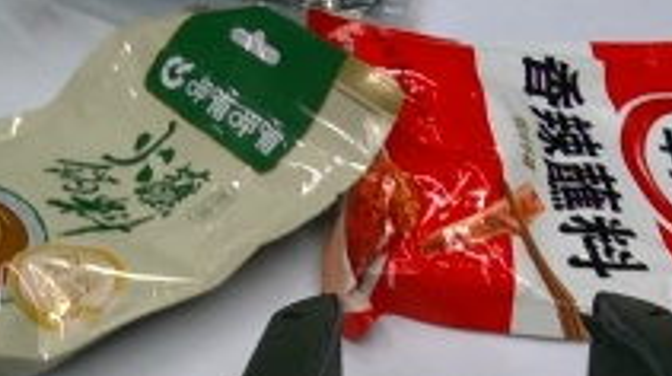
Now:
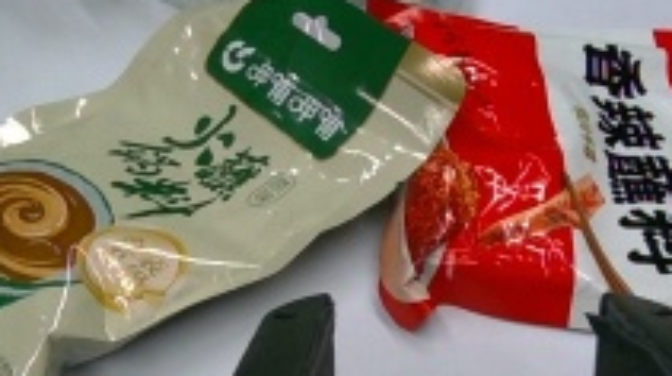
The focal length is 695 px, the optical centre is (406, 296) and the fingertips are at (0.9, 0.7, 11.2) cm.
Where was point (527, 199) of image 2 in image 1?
[466, 207]
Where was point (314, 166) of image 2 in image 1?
[254, 179]
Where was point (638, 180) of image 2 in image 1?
[577, 186]
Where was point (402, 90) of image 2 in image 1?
[341, 103]
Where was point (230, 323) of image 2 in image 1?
[171, 339]
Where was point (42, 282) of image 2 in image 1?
out of view
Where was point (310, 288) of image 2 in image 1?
[253, 301]
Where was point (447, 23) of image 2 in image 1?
[387, 38]
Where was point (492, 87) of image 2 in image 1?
[432, 99]
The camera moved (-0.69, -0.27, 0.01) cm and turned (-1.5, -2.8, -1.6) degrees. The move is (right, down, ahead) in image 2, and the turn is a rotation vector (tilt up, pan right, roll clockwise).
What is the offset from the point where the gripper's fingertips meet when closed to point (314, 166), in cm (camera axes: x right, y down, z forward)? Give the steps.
Same point in image 1: (254, 179)
Lens distortion: small
Corrected for the turn = (254, 179) rotated by (1.5, 2.8, 1.6) degrees = (292, 158)
Disparity in x = 292 - 314 = -22 px
Pixels from centre = 292 - 406 = -114 px
Depth = (focal length · move right - pixels from centre · move ahead) / disparity = (695 · (-0.69) - (-114) · 0.01) / (-22) = (-479.55 - (-1.14)) / (-22) = -478.41 / (-22) = 21.7 cm
Right of the camera = (x - centre x) · depth / focal length = (314 - 406) · 21.7 / 695 = -2.9 cm
Down from the camera = (y - centre y) · depth / focal length = (166 - 296) · 21.7 / 695 = -4.1 cm
Offset = (right, down, depth) - fingertips = (-2.9, -4.1, 21.7) - (0.9, 0.7, 11.2) = (-3.8, -4.8, 10.5) cm
Would the fingertips close on that exact spot? no
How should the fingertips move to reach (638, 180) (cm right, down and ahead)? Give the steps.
Same point in image 1: (577, 186)
Lens distortion: small
Corrected for the turn = (577, 186) rotated by (1.5, 2.8, 1.6) degrees = (618, 171)
Disparity in x = 618 - 638 = -20 px
Pixels from centre = 618 - 406 = 212 px
Depth = (focal length · move right - pixels from centre · move ahead) / disparity = (695 · (-0.69) - 212 · 0.01) / (-20) = (-479.55 - 2.12) / (-20) = -481.67 / (-20) = 24.1 cm
Right of the camera = (x - centre x) · depth / focal length = (638 - 406) · 24.1 / 695 = 8.0 cm
Down from the camera = (y - centre y) · depth / focal length = (180 - 296) · 24.1 / 695 = -4.0 cm
Offset = (right, down, depth) - fingertips = (8.0, -4.0, 24.1) - (0.9, 0.7, 11.2) = (7.1, -4.7, 12.9) cm
Would the fingertips close on that exact spot? no
